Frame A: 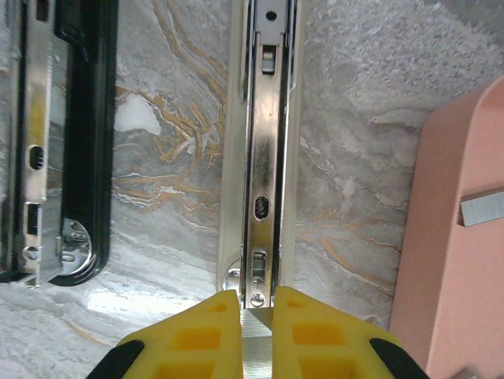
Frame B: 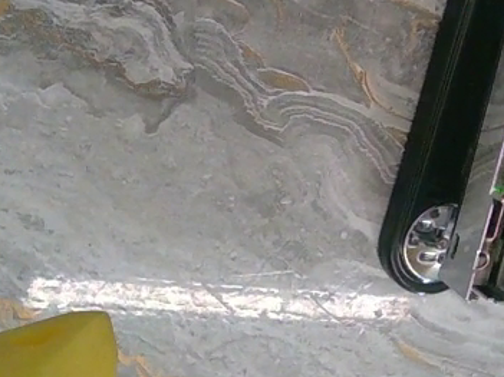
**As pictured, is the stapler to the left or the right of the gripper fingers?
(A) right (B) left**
A

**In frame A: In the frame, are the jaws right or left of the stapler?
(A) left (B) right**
B

